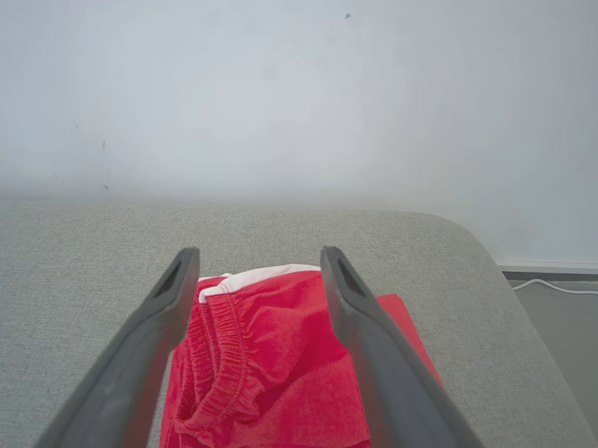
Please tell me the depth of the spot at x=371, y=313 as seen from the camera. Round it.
The depth is 0.08 m.

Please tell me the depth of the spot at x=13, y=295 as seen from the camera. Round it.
The depth is 0.26 m.

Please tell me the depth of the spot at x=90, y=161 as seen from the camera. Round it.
The depth is 0.49 m.

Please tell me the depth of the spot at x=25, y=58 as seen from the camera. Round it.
The depth is 0.37 m.

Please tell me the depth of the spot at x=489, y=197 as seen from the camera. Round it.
The depth is 0.57 m.

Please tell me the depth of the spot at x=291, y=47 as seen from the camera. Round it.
The depth is 0.39 m.

